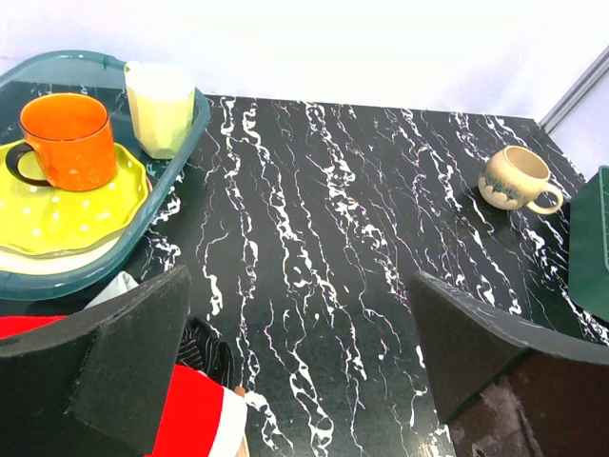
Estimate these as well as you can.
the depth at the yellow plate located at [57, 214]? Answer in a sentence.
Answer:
I'd estimate 425 mm.
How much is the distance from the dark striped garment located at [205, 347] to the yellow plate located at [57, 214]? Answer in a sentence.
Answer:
It's about 253 mm.
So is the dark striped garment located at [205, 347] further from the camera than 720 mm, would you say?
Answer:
no
